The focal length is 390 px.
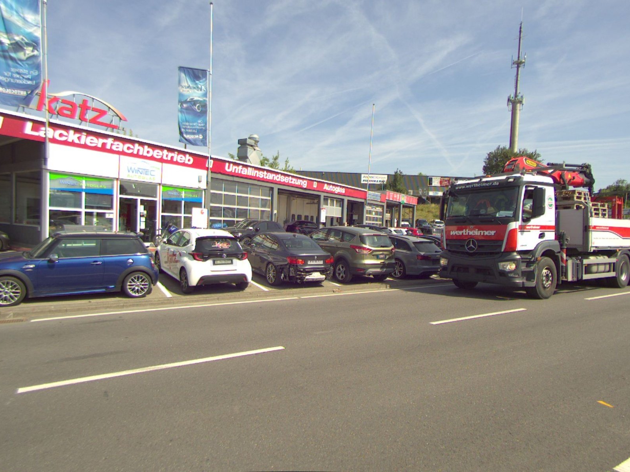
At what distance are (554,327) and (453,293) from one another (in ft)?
11.8

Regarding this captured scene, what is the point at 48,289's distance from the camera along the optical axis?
7856 millimetres

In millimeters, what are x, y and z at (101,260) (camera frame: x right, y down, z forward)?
(-4728, 529, 8326)

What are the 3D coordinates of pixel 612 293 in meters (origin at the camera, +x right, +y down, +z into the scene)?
(7.97, 1.49, 10.83)

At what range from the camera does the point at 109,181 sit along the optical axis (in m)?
15.7

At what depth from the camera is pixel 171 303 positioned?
823cm

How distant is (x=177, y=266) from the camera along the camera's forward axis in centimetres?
976

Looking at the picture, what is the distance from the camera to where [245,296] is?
9.18 metres

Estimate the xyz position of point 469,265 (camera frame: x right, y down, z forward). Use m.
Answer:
(4.44, 0.82, 11.43)

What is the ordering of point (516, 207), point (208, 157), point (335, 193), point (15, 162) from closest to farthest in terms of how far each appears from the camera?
point (516, 207)
point (15, 162)
point (208, 157)
point (335, 193)

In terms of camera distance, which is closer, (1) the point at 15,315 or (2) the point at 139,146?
(1) the point at 15,315

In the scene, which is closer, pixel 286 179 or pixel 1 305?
pixel 1 305

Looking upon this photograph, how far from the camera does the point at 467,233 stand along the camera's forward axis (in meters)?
11.5

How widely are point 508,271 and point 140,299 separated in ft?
30.0

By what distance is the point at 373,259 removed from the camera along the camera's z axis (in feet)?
39.3

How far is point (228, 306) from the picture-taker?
8058 mm

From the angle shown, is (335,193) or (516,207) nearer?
(516,207)

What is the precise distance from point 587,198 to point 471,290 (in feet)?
17.5

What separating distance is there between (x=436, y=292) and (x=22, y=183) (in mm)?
19832

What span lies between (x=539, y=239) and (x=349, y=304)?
222 inches

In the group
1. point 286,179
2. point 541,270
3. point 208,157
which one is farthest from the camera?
point 286,179

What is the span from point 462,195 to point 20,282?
37.7 feet

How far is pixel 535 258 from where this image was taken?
1035 cm
